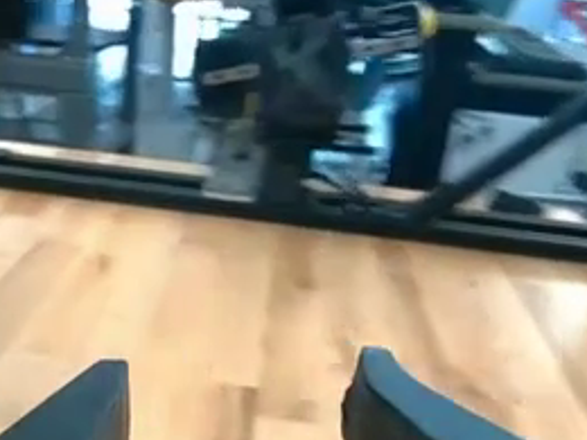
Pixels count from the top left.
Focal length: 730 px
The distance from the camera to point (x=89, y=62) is 221.9 cm.
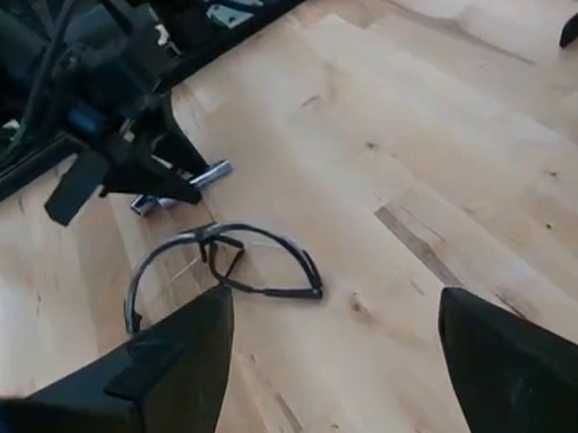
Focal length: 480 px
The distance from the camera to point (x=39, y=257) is 45.5 cm.
